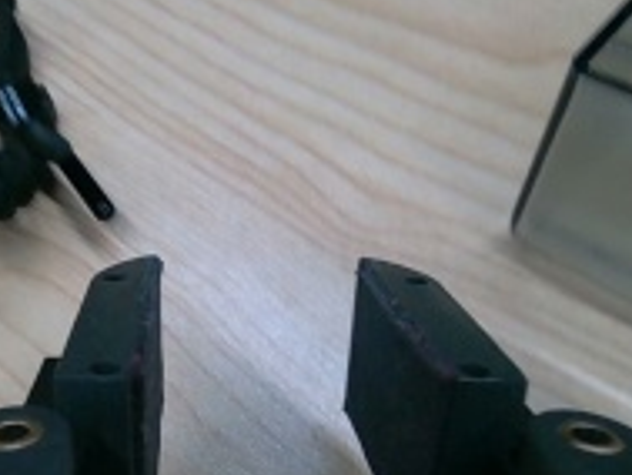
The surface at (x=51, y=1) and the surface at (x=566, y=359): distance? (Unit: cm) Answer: Roughly 15.2 cm in a straight line.
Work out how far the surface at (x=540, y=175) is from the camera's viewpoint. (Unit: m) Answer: 0.125 m or so.
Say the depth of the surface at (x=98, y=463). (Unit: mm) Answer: Its depth is about 68 mm.
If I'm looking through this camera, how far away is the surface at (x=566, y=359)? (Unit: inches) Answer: Roughly 5.1 in from the viewpoint.
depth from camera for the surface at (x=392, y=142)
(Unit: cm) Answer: Approximately 16.0 cm.
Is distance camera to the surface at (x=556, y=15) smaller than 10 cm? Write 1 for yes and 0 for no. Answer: 0
